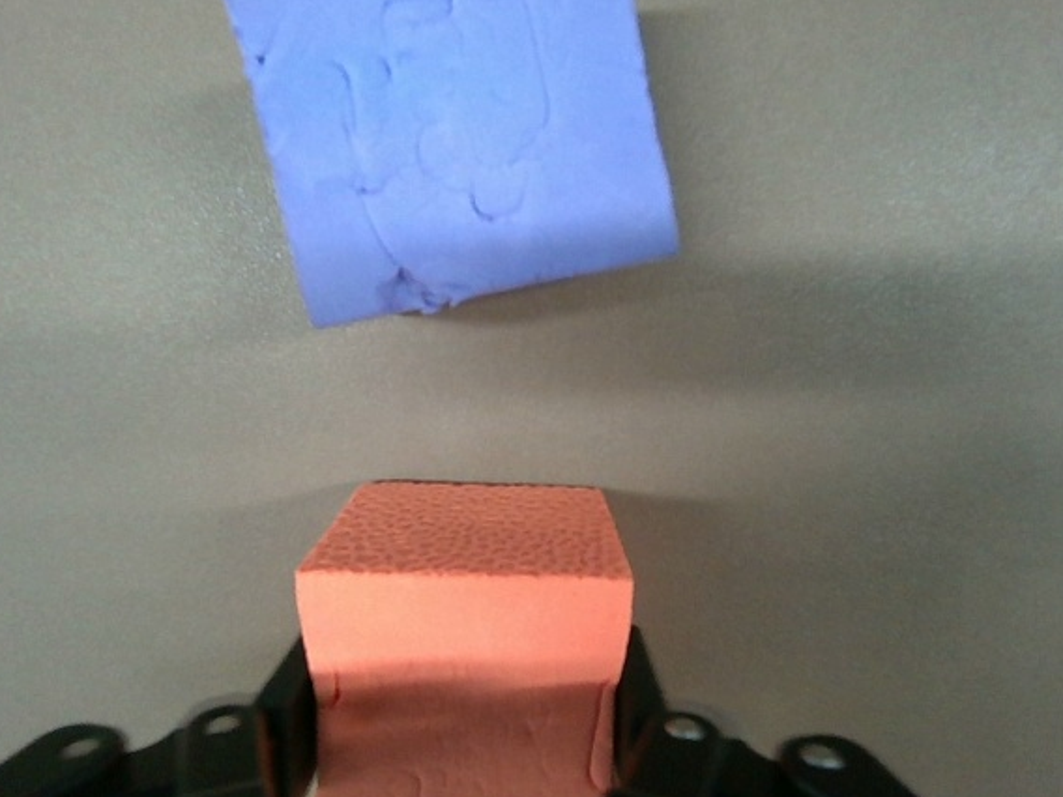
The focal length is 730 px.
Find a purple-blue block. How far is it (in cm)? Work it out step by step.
Position in the image: (459, 124)
Endpoints: (265, 147), (647, 73)
Size in pixels = sqrt((647 - 265)^2 + (147 - 73)^2) = 389 px
Actual size: about 6.0 cm
Depth = focal length * actual size / size in pixels = 730 * 6.0 / 389 = 11.3 cm
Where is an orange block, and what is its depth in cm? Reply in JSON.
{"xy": [466, 638], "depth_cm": 13.0}
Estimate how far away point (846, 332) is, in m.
0.171
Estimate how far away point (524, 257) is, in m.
0.115
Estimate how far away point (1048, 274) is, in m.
0.167
